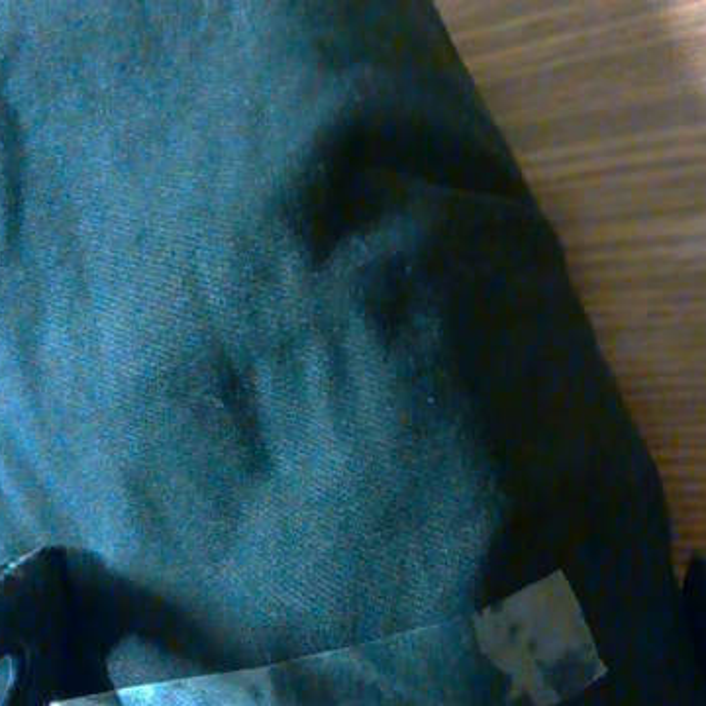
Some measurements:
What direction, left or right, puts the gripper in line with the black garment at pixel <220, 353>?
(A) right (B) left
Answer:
(B) left
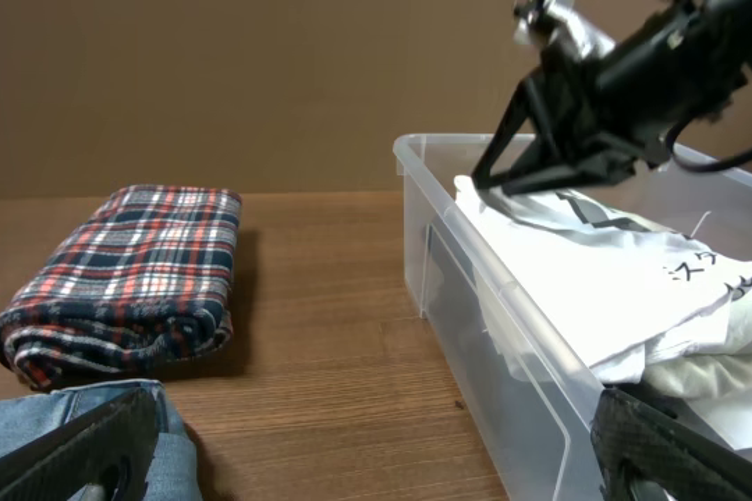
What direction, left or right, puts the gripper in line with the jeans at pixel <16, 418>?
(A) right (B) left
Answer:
(B) left
